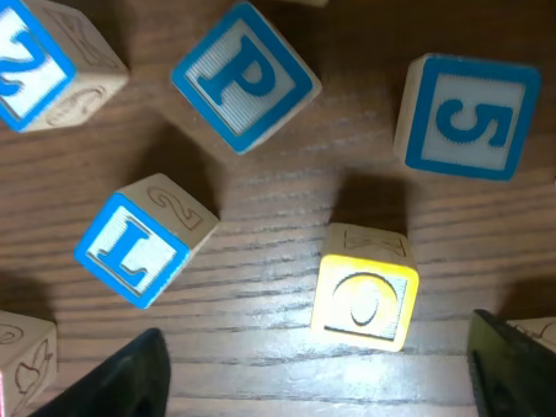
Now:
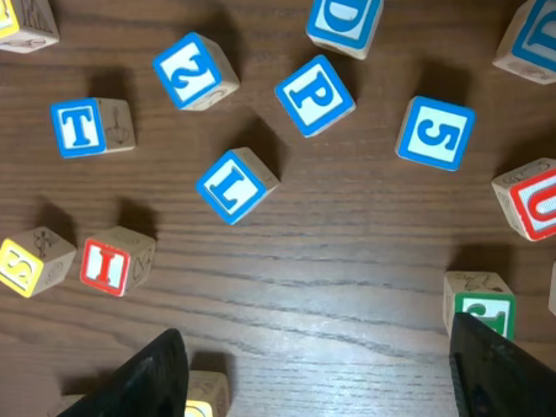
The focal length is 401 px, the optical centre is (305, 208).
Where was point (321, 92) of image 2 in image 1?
[253, 73]
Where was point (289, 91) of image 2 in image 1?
[197, 77]
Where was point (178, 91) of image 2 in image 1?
[9, 101]
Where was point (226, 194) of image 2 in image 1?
[127, 263]
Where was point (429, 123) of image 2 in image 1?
[456, 105]
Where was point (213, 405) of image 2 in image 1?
out of view
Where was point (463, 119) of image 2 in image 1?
[516, 90]
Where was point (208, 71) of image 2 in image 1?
[50, 60]
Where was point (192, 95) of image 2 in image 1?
[33, 105]
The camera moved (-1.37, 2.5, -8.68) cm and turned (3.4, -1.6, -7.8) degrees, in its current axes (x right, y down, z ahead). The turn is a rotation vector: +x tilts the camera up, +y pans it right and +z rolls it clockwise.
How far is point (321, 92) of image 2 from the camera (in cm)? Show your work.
Same point in image 1: (253, 73)
Lens distortion: small
With the camera's turn undone = (253, 73) rotated by (-3.4, 1.6, 7.8) degrees = (282, 94)
Parallax in x = 282 − 321 = -39 px
Pixels from centre = 282 − 305 = -23 px
Depth = (focal length × move right − pixels from centre × move ahead) / parallax = (401 × (-1.37) − (-23) × (-8.68)) / (-39) = (-549.37 − 199.64) / (-39) = -749.01 / (-39) = 19.2 cm
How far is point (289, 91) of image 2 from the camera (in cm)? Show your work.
Same point in image 1: (197, 77)
Lens distortion: small
With the camera's turn undone = (197, 77) rotated by (-3.4, 1.6, 7.8) degrees = (227, 91)
Parallax in x = 227 − 289 = -62 px
Pixels from centre = 227 − 305 = -78 px
Depth = (focal length × move right − pixels from centre × move ahead) / parallax = (401 × (-1.37) − (-78) × (-8.68)) / (-62) = (-549.37 − 677.04) / (-62) = -1226.41 / (-62) = 19.8 cm
